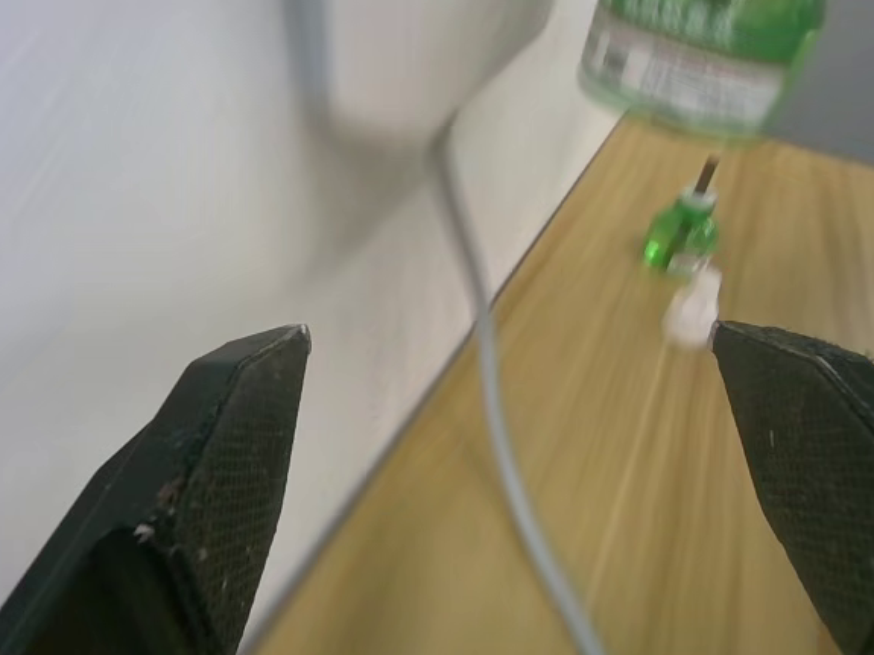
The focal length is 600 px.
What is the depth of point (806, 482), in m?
0.076
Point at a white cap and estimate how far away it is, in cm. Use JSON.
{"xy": [692, 315], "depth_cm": 32.2}
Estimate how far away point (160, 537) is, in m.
0.057
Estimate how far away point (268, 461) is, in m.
0.081
